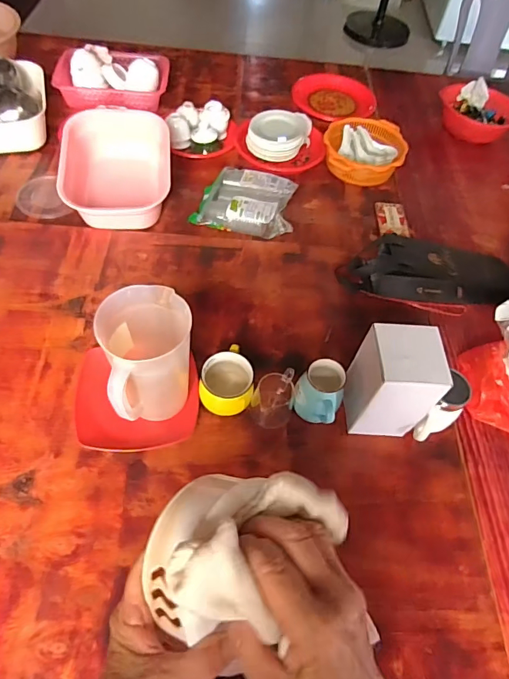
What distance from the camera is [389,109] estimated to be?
1.453 metres

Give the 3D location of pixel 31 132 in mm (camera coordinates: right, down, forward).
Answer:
(-570, -530, 1154)

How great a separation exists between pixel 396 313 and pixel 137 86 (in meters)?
1.006

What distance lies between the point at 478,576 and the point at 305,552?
576mm

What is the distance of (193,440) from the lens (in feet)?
2.550

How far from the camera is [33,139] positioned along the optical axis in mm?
1169

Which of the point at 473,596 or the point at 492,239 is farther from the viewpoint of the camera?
the point at 492,239

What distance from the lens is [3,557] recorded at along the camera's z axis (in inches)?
26.09

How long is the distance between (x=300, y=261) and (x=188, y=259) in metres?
0.251

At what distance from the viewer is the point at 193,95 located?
142.2cm

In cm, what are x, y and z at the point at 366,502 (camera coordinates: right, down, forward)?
(18.0, 26.2, 72.6)

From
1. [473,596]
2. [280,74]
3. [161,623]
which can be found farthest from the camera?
[280,74]

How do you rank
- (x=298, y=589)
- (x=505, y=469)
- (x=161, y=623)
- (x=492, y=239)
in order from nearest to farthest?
(x=298, y=589), (x=161, y=623), (x=505, y=469), (x=492, y=239)

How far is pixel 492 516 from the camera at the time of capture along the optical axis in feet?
2.456

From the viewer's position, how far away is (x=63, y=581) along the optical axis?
2.148ft

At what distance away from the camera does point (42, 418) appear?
780 mm

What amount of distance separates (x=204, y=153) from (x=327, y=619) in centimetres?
121.0

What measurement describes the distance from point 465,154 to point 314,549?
1387 mm

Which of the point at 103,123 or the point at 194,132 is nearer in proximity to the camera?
the point at 103,123

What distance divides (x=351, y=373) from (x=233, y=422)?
0.737ft

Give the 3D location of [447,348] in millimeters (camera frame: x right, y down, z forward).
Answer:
(398, 19, 931)

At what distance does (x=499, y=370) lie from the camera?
83.4cm
